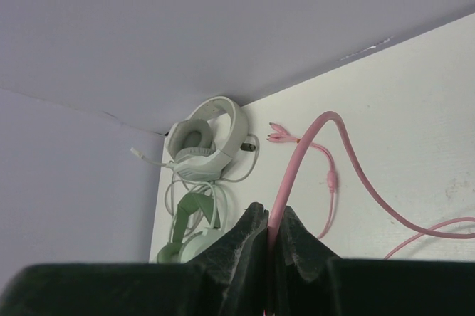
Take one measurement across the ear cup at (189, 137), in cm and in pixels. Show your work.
Physical span: about 10.8 cm
Edge pixels: (166, 146), (210, 129)
Span in the image = sqrt((210 - 166)^2 + (146 - 129)^2) = 47 px
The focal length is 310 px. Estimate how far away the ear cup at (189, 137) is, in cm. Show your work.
Distance = focal length * physical span / span in the image = 310 * 10.8 / 47 = 71.2 cm
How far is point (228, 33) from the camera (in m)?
0.490
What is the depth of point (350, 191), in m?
0.478
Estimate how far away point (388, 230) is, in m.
0.425
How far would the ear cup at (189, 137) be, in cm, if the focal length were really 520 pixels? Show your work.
Distance = focal length * physical span / span in the image = 520 * 10.8 / 47 = 119.5 cm
